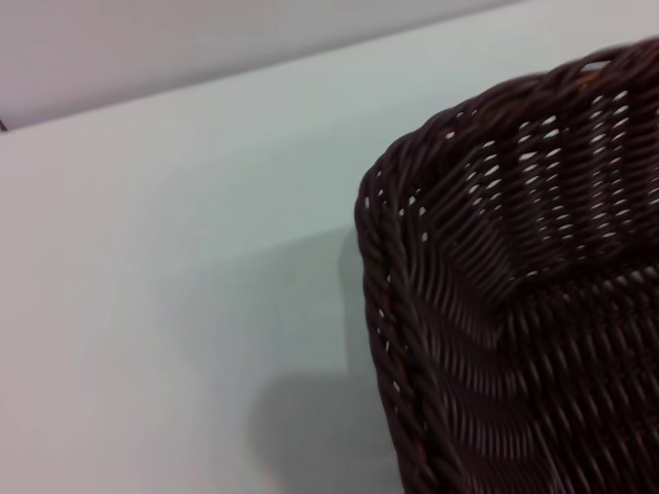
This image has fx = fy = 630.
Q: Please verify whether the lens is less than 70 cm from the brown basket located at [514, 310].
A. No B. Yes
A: B
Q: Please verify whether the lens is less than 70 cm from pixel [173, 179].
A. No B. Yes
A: B
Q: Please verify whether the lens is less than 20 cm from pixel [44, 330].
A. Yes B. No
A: B
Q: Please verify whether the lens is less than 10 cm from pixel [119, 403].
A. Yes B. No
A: B
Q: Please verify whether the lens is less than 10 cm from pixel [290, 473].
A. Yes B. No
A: B
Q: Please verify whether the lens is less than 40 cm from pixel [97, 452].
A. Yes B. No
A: A
